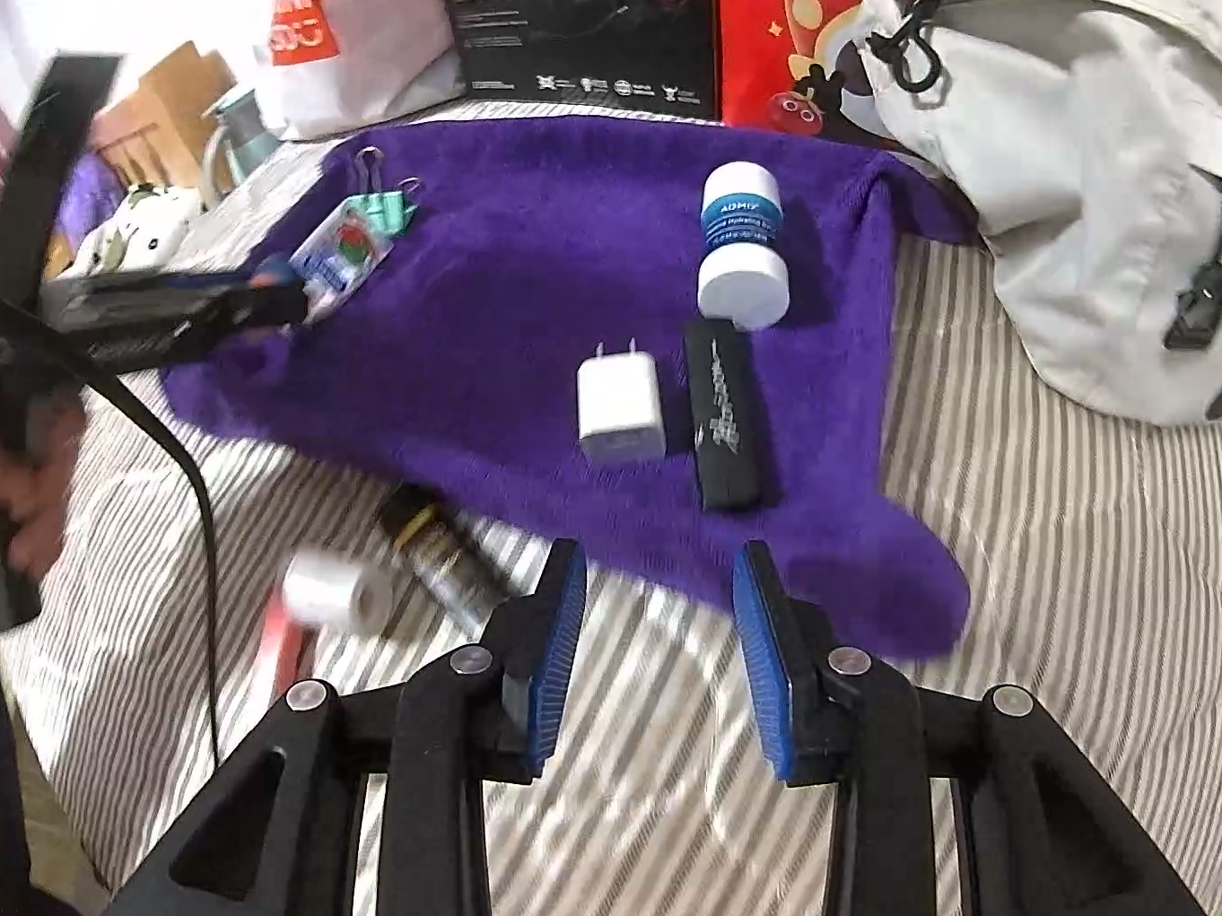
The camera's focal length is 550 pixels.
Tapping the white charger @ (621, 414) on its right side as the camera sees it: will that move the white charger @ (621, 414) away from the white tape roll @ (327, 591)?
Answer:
no
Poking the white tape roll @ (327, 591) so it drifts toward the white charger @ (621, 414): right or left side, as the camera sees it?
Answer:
left
